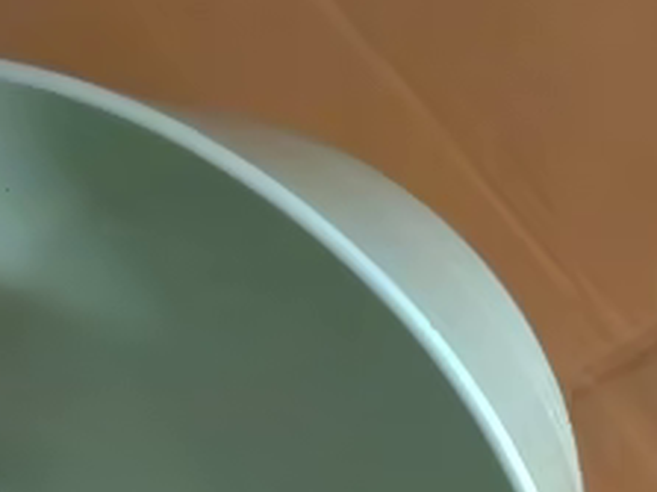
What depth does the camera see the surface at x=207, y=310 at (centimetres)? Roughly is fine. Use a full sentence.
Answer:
Relative to the camera, the surface at x=207, y=310 sits at a depth of 14 centimetres.
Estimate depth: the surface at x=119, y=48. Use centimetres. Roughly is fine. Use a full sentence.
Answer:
In this image, the depth of the surface at x=119, y=48 is roughly 36 centimetres.
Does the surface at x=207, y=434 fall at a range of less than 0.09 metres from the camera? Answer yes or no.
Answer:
No
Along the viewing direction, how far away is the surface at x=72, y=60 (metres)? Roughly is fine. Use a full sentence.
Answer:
From the lens, the surface at x=72, y=60 is about 0.37 metres away.
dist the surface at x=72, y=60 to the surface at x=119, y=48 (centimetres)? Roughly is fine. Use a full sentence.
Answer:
The 3D distance between the surface at x=72, y=60 and the surface at x=119, y=48 comes to 2 centimetres.
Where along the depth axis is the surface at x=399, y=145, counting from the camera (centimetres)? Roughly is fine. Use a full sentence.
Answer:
The camera is separated from the surface at x=399, y=145 by 32 centimetres.
